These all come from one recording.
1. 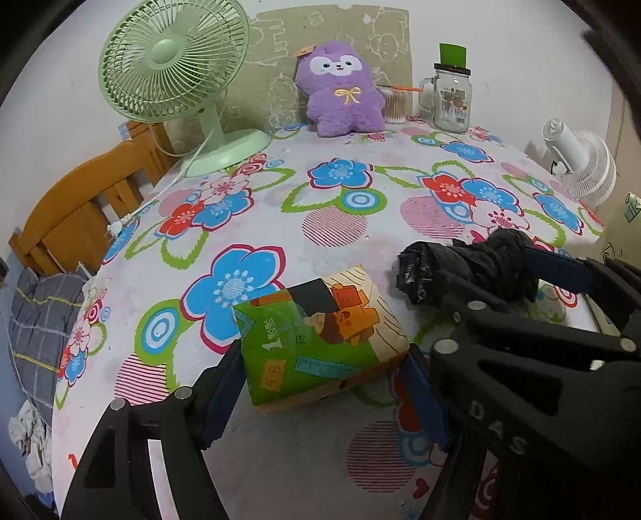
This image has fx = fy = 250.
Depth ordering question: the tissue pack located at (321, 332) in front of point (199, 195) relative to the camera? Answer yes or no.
Yes.
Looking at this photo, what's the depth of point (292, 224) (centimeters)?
That's 20.9 cm.
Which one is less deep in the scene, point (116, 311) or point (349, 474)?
The closer one is point (349, 474).
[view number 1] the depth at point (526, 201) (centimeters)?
It's about 20.5 cm away.
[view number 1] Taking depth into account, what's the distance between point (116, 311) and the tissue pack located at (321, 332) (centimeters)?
The distance is about 20.0 cm.
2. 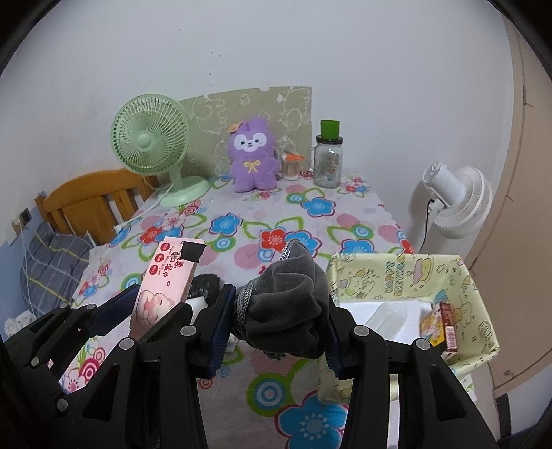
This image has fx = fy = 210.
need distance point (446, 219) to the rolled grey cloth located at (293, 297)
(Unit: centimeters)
Around 77.0 cm.
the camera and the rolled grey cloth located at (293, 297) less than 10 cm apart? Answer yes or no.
Yes.
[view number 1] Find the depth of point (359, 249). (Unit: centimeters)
The camera is 17.9 cm from point (359, 249).
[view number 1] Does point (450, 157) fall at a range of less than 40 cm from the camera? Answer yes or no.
Yes.
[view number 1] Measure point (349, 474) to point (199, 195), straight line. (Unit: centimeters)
About 32.8 cm apart.
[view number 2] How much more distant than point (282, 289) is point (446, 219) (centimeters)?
Roughly 47.3 cm.
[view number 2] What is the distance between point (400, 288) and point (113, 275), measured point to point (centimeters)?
Just about 52.4 cm.
